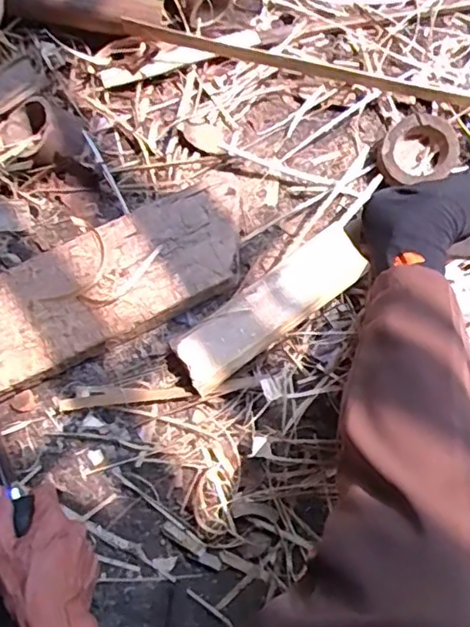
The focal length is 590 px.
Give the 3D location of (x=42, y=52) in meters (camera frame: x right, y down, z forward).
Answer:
(-0.240, -0.326, 0.757)

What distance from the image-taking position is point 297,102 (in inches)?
29.43

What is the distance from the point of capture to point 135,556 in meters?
0.645

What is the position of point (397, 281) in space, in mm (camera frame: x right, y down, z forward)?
(156, -31, 563)

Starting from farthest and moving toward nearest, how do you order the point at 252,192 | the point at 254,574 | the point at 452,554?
the point at 252,192 → the point at 254,574 → the point at 452,554

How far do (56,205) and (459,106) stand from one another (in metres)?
0.512

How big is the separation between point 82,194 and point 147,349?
21.1 centimetres

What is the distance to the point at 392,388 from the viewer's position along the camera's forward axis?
48.8 centimetres

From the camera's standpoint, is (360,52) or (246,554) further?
(360,52)

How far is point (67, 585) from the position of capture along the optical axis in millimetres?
496

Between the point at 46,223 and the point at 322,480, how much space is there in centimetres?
44.5

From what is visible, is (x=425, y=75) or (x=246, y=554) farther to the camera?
(x=425, y=75)

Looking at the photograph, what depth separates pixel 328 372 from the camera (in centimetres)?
63.4

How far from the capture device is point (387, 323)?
0.536m

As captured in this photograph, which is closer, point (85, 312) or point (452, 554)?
point (452, 554)

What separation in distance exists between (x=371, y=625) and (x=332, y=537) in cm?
7.7

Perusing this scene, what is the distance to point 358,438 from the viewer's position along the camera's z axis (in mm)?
476

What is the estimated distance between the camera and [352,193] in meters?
0.714

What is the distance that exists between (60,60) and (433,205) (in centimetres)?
50.6

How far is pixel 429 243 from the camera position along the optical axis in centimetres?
58.0

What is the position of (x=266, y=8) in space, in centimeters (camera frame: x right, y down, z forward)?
(4.2, -39.9, 77.6)

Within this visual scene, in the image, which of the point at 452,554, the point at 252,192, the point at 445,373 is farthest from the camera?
the point at 252,192

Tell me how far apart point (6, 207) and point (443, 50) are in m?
0.575
